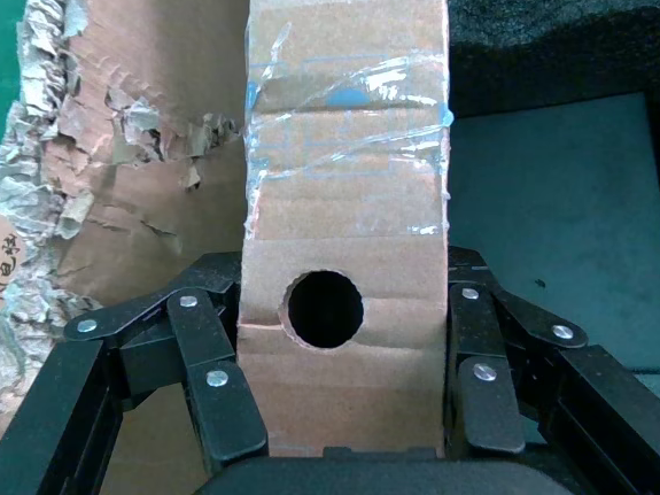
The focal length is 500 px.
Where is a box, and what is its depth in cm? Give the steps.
Position in the image: (349, 18)
Opposite edges: (249, 203), (444, 208)
Size in the image = √((444 - 249)² + (208 - 203)²) = 195 px
True size ≈ 4.8 cm
Depth = focal length · true size / size in the image = 500 · 4.8 / 195 = 12.3 cm
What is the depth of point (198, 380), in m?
0.09
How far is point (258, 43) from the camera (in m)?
0.13
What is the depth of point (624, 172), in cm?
30.5
